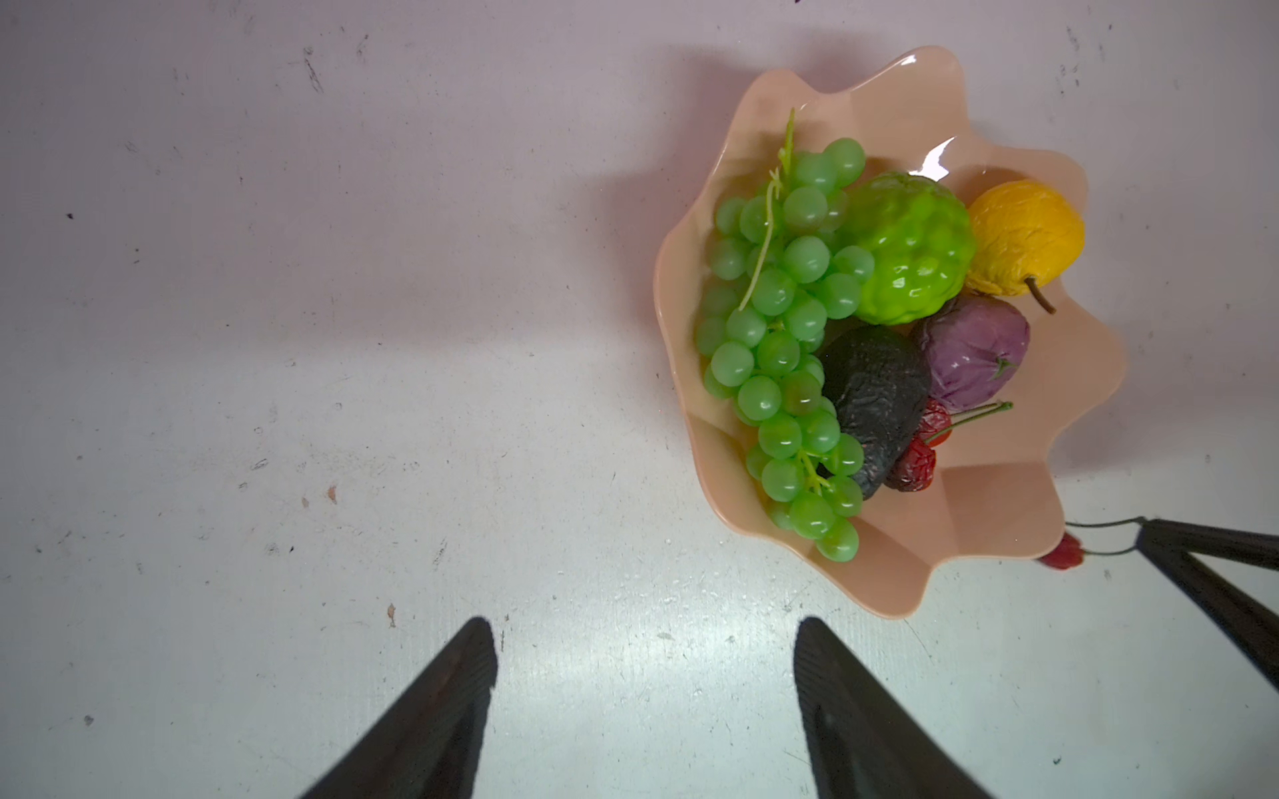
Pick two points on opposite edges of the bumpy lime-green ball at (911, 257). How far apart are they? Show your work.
True span ≈ 6.7 cm
Opposite edges: (895, 172), (922, 316)
Apparent span = √((922 - 895)² + (316 - 172)²) = 147 px
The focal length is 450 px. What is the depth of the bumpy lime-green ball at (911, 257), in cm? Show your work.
Depth = focal length · true span / apparent span = 450 · 6.7 / 147 = 20.5 cm
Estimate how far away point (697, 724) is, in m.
0.254
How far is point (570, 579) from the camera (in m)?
0.243
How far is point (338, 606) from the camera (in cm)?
22.1
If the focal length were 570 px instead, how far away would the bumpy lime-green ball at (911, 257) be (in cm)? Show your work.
Depth = focal length · true span / apparent span = 570 · 6.7 / 147 = 26.0 cm
